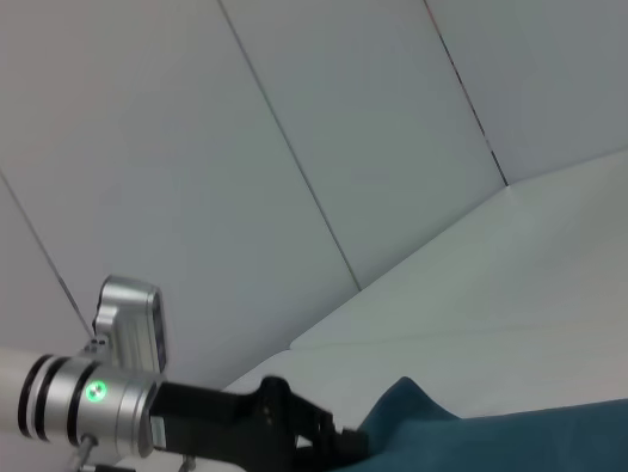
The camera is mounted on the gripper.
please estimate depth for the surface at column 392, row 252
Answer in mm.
1209mm
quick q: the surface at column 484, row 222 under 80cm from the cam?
No
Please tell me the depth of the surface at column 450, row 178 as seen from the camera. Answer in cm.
130.0cm
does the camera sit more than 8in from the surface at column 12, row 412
Yes
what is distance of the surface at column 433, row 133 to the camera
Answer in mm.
1296mm
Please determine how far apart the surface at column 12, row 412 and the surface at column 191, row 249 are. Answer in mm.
561mm
